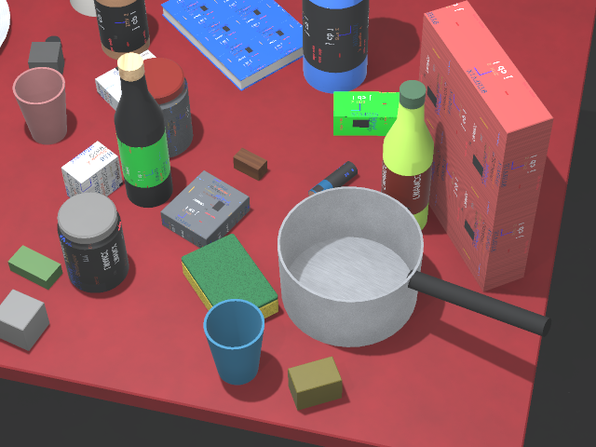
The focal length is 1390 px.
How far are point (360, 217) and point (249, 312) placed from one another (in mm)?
213

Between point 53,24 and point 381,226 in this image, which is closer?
point 381,226

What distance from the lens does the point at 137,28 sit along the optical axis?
75.05 inches

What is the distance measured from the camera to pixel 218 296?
64.80 inches

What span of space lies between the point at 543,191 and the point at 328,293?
1.054ft

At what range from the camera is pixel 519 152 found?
4.906ft

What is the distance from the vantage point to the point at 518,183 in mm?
1540

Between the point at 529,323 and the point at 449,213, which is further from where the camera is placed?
the point at 449,213

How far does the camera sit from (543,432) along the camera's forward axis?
253.4cm

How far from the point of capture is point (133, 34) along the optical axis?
6.266 ft

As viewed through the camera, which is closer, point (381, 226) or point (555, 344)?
point (381, 226)

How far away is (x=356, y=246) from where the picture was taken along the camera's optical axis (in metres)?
1.73

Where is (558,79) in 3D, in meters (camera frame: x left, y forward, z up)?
(-0.357, 1.906, 0.197)

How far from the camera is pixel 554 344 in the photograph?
265.4 cm

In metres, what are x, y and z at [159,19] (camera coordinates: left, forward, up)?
(0.198, 1.993, 0.293)

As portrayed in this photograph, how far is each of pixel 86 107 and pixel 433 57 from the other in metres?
0.53

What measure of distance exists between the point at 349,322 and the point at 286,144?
0.34m

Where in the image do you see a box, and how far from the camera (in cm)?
(92, 171), 173.9 cm
